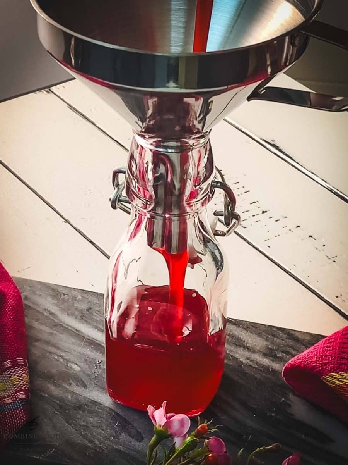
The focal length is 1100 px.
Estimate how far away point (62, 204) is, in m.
0.65
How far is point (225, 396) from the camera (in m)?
0.52
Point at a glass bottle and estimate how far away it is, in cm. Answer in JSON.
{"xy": [167, 284], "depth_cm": 50.1}
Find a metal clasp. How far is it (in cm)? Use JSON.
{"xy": [228, 207], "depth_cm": 50.2}
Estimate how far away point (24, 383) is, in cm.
51.4
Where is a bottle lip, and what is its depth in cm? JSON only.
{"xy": [172, 142], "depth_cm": 44.4}
